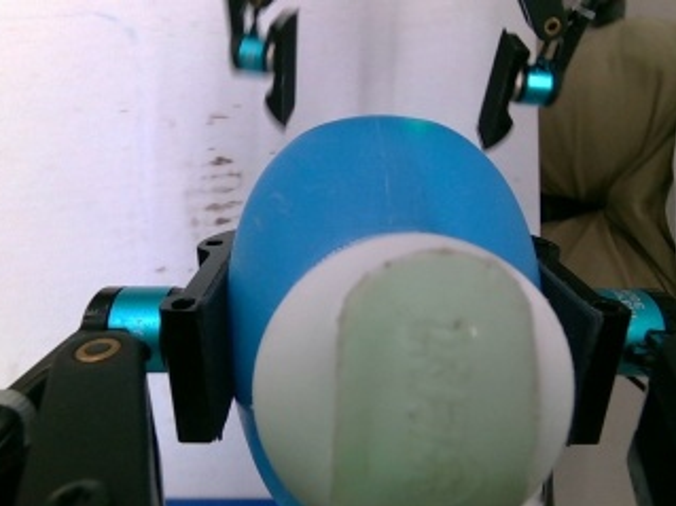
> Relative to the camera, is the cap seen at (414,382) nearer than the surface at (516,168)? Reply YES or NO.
YES
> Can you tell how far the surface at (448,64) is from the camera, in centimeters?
34.3 cm
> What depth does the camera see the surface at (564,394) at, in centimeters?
6.4 cm
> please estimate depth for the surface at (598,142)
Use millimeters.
456 mm
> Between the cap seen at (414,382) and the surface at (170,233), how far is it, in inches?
12.7 in
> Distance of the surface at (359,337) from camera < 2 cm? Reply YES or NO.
NO
